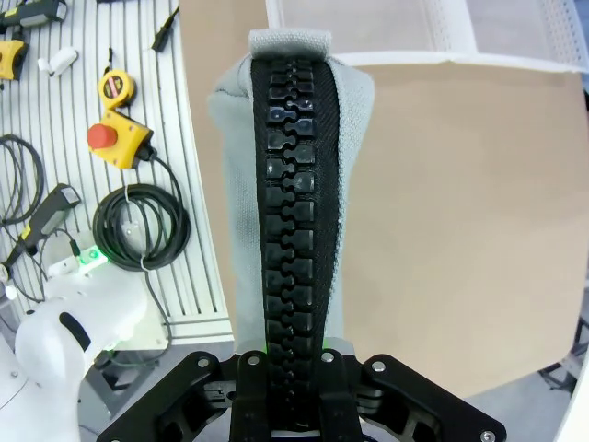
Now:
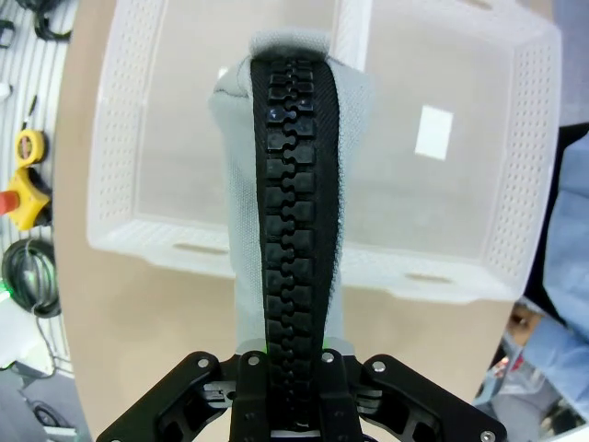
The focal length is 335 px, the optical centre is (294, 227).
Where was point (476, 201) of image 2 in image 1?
[528, 22]
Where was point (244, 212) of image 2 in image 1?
moved
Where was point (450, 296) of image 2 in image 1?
[549, 64]
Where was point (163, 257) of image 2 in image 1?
[351, 57]
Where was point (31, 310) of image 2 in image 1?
[140, 264]
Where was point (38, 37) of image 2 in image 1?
[98, 3]
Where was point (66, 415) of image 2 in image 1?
out of view
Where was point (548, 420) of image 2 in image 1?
out of view
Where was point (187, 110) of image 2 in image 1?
out of view
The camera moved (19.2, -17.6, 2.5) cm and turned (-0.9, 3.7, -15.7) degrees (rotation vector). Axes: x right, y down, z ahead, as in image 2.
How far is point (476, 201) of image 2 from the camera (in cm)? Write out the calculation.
Match in image 1: (528, 22)
Lens distortion: too large to triangulate
Depth by eye ≈ 33.4 cm
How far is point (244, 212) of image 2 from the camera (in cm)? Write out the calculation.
Match in image 1: it moved, so can't triangulate
Depth by eye ≈ 12.3 cm
